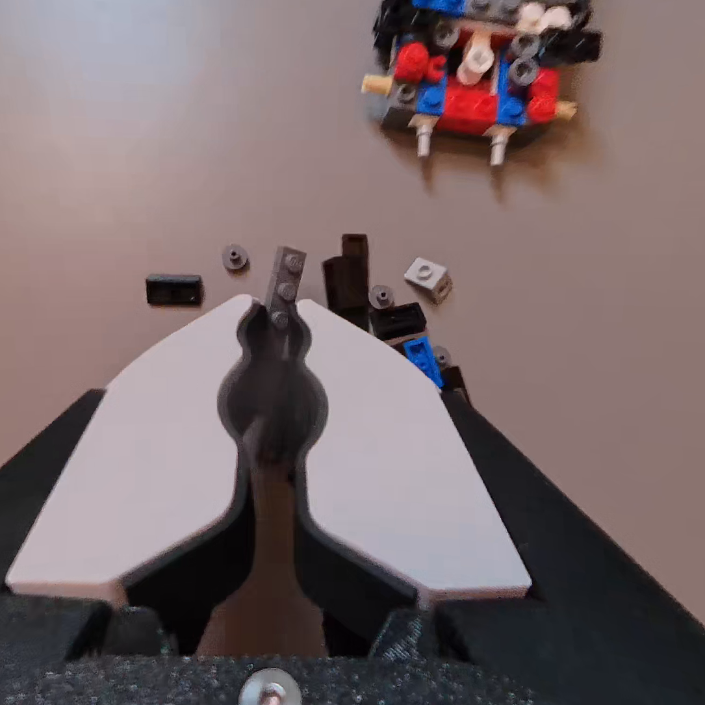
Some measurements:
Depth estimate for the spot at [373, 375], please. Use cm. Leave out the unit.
10.1
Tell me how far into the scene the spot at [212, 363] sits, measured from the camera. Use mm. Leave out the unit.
99
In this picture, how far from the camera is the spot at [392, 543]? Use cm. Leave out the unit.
7.0
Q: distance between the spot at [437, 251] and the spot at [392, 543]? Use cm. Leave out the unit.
11.9
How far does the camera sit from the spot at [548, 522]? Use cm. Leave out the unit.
7.7
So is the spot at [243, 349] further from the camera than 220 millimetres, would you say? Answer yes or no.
No
